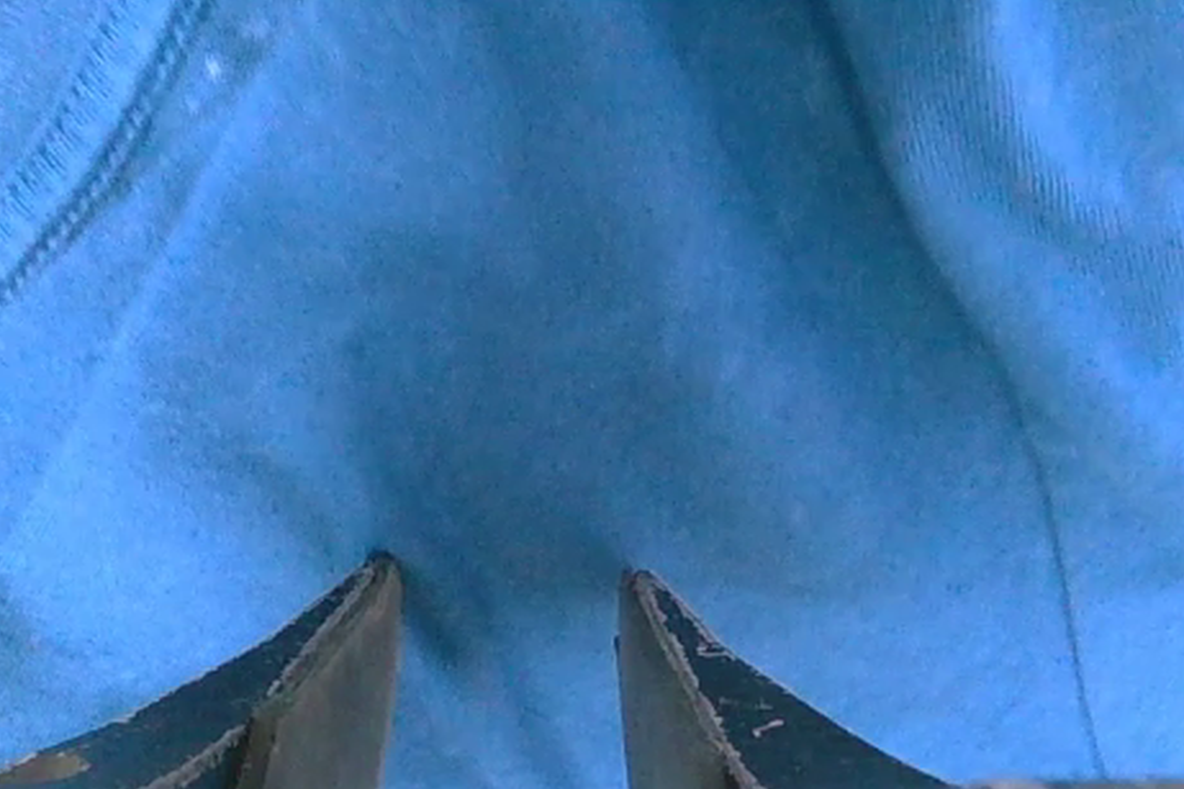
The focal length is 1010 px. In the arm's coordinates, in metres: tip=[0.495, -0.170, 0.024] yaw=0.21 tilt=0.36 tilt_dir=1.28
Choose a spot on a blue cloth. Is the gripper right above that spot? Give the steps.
Blue cloth: at (848, 240)
Where the gripper would land: (501, 563)
Error right in the image ~ 0.045 m
Error up in the image ~ 0.050 m
Image right, in the arm's axes = (cos(yaw), sin(yaw)) = (cos(0.21), sin(0.21)) = (0.978, 0.208)
Image up, in the arm's axes = (-sin(yaw), cos(yaw)) = (-0.208, 0.978)
Move = error right * image right + error up * image up = 0.045 * (0.978, 0.208) + 0.050 * (-0.208, 0.978) = (0.034, 0.058) m
Goal = tip + move = (0.495, -0.170) + (0.034, 0.058) = (0.529, -0.112) m
Length of the move = sqrt(0.034**2 + 0.058**2) = 0.067 m
Lined up (within 0.02 m)? 0.067 >= 0.02, so no
